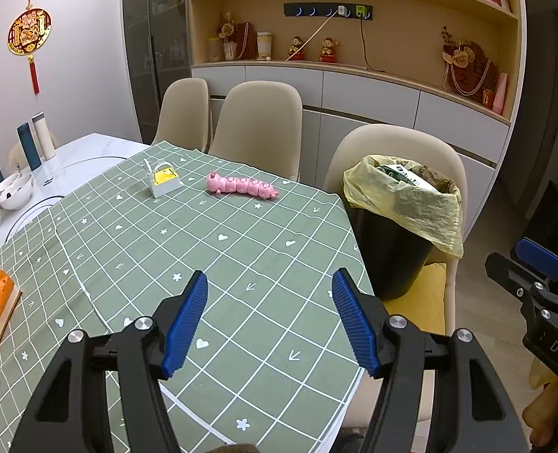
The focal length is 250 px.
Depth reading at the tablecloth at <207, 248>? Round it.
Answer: 37 centimeters, roughly.
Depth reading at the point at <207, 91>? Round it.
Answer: 115 centimeters, roughly.
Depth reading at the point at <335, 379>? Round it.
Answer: 23 centimeters, roughly.
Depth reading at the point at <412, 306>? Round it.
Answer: 50 centimeters, roughly.
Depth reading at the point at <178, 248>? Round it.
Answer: 36 centimeters, roughly.
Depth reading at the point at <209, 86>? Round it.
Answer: 121 centimeters, roughly.
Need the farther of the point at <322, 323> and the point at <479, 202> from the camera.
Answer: It's the point at <479, 202>.
